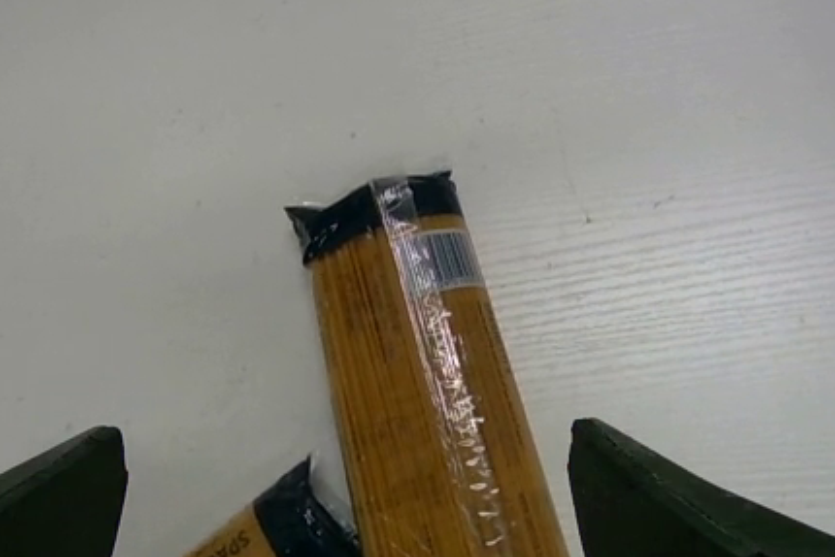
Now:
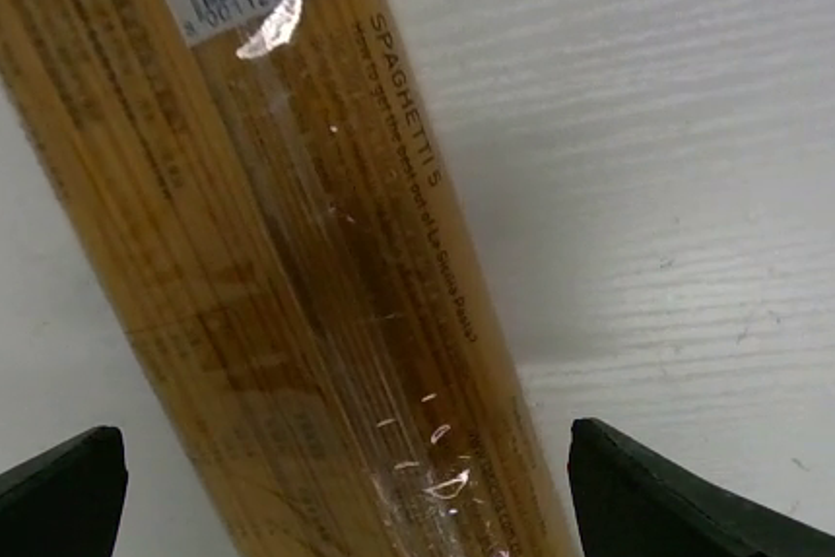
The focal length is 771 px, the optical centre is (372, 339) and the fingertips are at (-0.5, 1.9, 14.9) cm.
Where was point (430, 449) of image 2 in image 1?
[497, 499]
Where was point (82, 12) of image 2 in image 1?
[367, 287]
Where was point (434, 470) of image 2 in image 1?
[501, 516]
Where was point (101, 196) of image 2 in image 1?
[353, 363]
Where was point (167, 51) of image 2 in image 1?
[399, 302]
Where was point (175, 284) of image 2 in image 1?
[379, 404]
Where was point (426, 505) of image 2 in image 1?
[493, 535]
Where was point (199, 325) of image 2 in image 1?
[386, 427]
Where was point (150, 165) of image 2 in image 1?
[380, 348]
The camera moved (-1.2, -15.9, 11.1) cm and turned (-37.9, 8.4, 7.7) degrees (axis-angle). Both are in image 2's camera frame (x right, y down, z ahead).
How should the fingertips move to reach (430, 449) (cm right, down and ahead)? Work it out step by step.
Same point in image 1: (497, 499)
Lens distortion: small
Corrected for the turn = (497, 499) rotated by (37.9, -8.4, -7.7) degrees = (370, -50)
Disparity in y = -50 - 449 = -499 px
Pixels from centre = -50 - 339 = -389 px
Depth = (focal length * move down - pixels from centre * move ahead) / disparity = (771 * (-15.9) - (-389) * 11.1) / (-499) = (-12258.9 - (-4317.9)) / (-499) = -7941 / (-499) = 15.9 cm
Right of the camera = (x - centre x) * depth / focal length = (430 - 372) * 15.9 / 771 = 1.2 cm
Down from the camera = (y - centre y) * depth / focal length = (449 - 339) * 15.9 / 771 = 2.3 cm
From the fingertips = (right, down, depth) - fingertips = (1.2, 2.3, 15.9) - (-0.5, 1.9, 14.9) = (1.7, 0.4, 1.0) cm
Between the fingers? maybe
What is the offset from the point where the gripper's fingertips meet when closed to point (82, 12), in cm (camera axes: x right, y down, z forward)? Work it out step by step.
Same point in image 1: (367, 287)
Lens distortion: small
Corrected for the turn = (367, 287) rotated by (37.9, -8.4, -7.7) degrees = (174, -343)
Disparity in y = -343 - 12 = -355 px
Pixels from centre = -343 - 339 = -682 px
Depth = (focal length * move down - pixels from centre * move ahead) / disparity = (771 * (-15.9) - (-682) * 11.1) / (-355) = (-12258.9 - (-7570.2)) / (-355) = -4688.7 / (-355) = 13.2 cm
Right of the camera = (x - centre x) * depth / focal length = (82 - 372) * 13.2 / 771 = -5.0 cm
Down from the camera = (y - centre y) * depth / focal length = (12 - 339) * 13.2 / 771 = -5.6 cm
From the fingertips = (right, down, depth) - fingertips = (-5.0, -5.6, 13.2) - (-0.5, 1.9, 14.9) = (-4.5, -7.5, -1.7) cm
Between the fingers? no
